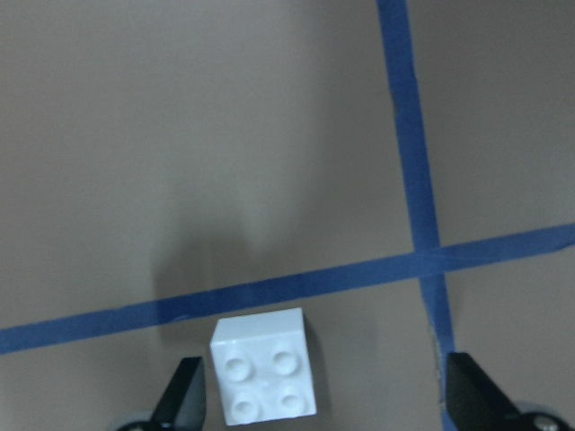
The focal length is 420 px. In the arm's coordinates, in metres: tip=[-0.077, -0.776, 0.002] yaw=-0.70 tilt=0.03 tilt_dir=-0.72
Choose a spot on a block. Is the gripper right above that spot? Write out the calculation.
Block: pixel (260, 356)
Spot straight below the gripper: (320, 359)
Error right in the picture ≈ -0.022 m
Error up in the picture ≈ 0.011 m
Picture right, in the arm's axes = (cos(yaw), sin(yaw)) = (cos(-0.70), sin(-0.70)) = (0.765, -0.644)
Picture up, in the arm's axes = (-sin(yaw), cos(yaw)) = (0.644, 0.765)
Move = error right × picture right + error up × picture up = -0.022 × (0.765, -0.644) + 0.011 × (0.644, 0.765) = (-0.010, 0.023) m
Goal = tip + move = (-0.077, -0.776) + (-0.010, 0.023) = (-0.087, -0.753) m
Distance to move = √((-0.010)² + 0.023²) = 0.025 m
Lined up (within 0.02 m)? 0.025 ≥ 0.02, so no
